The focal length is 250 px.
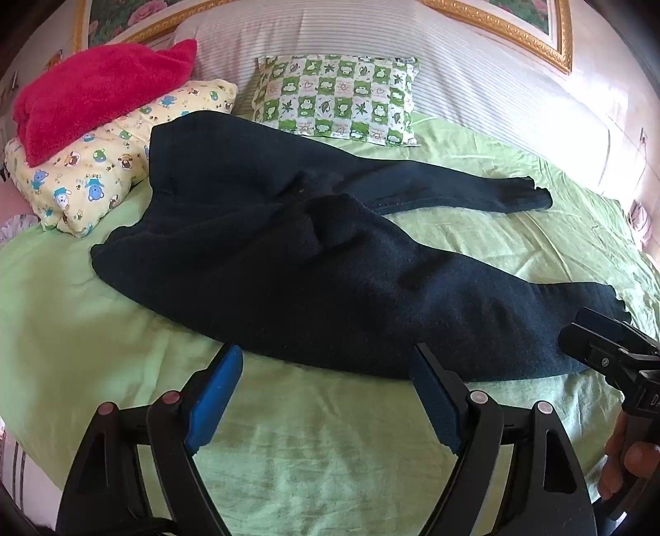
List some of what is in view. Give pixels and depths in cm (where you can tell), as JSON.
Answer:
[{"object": "green checked pillow", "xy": [338, 99], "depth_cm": 40.6}, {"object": "yellow cartoon pillow", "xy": [95, 169]}, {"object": "white striped headboard cushion", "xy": [454, 54]}, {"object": "red towel", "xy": [95, 95]}, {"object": "green bed sheet", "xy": [83, 330]}]

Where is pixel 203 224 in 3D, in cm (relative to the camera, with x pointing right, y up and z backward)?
(-12.0, 5.2, -22.8)

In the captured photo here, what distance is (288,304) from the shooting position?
17.6 cm

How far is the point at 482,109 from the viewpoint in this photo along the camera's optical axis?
432mm

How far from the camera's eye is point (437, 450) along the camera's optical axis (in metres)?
0.112

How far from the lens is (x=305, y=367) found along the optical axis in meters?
0.151

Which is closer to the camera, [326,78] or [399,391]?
[399,391]

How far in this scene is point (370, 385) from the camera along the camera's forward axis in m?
0.144

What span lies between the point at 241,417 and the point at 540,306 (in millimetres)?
287

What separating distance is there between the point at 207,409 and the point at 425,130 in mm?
598

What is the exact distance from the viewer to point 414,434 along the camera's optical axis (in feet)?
0.396

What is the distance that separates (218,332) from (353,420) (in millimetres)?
103

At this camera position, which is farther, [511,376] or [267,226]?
[267,226]

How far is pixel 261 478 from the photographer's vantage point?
10.0 centimetres

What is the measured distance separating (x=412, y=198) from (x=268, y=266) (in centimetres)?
20.5

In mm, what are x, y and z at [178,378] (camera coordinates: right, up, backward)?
(-95, -66, -136)

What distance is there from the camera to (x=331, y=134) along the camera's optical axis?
44.5 centimetres

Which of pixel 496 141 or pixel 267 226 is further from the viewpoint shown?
pixel 496 141
